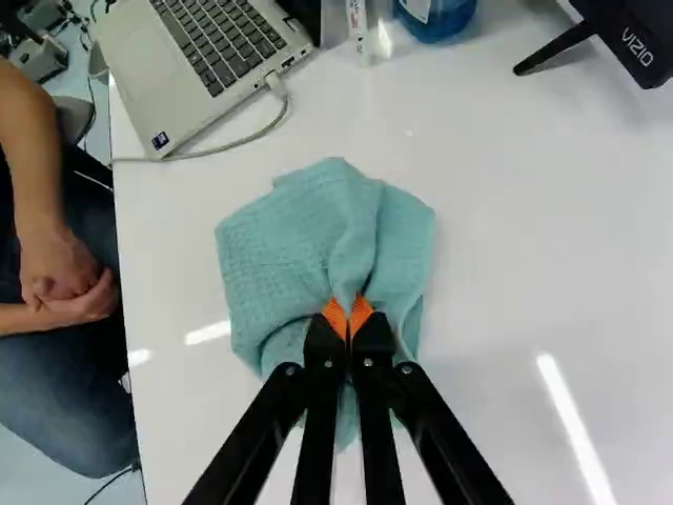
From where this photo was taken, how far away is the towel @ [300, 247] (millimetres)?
Roughly 175 mm from the viewpoint.
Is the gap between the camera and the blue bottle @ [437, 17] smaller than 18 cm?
no
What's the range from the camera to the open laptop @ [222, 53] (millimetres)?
Estimated at 287 mm.
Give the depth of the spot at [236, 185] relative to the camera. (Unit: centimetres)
25.8 cm or so.
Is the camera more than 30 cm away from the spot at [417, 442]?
no
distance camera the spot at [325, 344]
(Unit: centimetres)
Its depth is about 12.4 cm.
